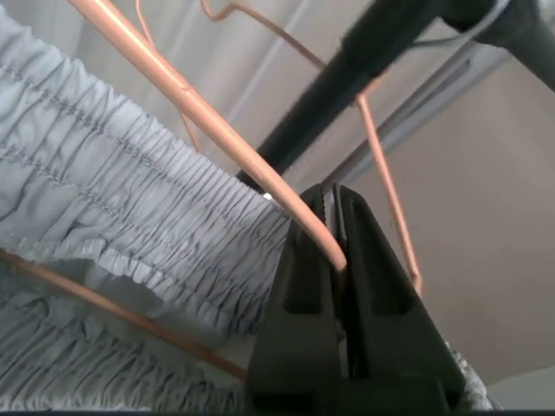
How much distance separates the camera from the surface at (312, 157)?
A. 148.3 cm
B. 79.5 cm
A
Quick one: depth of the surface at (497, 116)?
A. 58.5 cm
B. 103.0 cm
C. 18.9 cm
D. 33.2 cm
B
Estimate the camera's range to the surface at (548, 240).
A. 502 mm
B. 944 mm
B
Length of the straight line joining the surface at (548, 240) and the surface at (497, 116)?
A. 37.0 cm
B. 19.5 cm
A
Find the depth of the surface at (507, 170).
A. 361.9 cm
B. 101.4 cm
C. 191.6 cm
B
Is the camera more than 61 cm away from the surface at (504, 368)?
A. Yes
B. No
A
